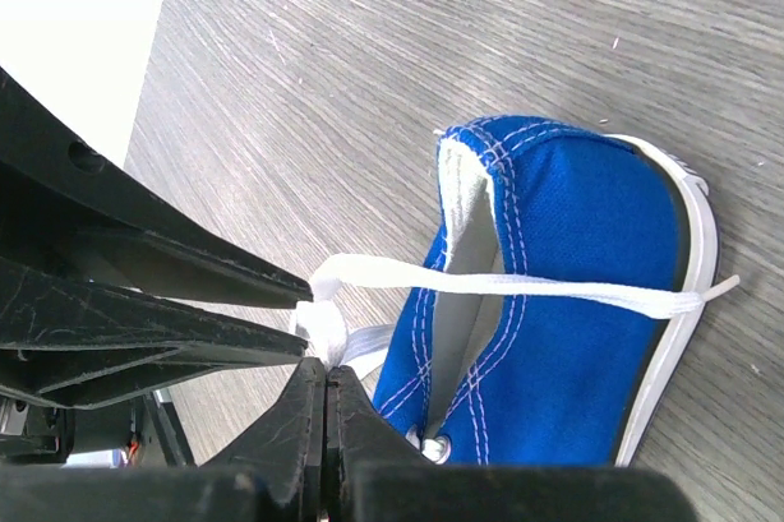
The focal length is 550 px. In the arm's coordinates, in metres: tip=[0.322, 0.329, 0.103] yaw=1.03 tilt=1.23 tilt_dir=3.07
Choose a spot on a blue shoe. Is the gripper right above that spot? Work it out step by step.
Blue shoe: pixel (525, 377)
Where the gripper would land: (409, 370)
Gap right in the image ≈ 0.025 m
Gap up in the image ≈ -0.001 m
Image right, in the arm's axes = (cos(yaw), sin(yaw)) = (cos(1.03), sin(1.03)) = (0.515, 0.857)
Image up, in the arm's axes = (-sin(yaw), cos(yaw)) = (-0.857, 0.515)
Move = gap right × image right + gap up × image up = 0.025 × (0.515, 0.857) + (-0.001) × (-0.857, 0.515) = (0.014, 0.021) m
Goal = tip + move = (0.322, 0.329) + (0.014, 0.021) = (0.336, 0.350) m
Length of the move = √(0.014² + 0.021²) = 0.025 m
Lined up (within 0.02 m)? 0.025 ≥ 0.02, so no
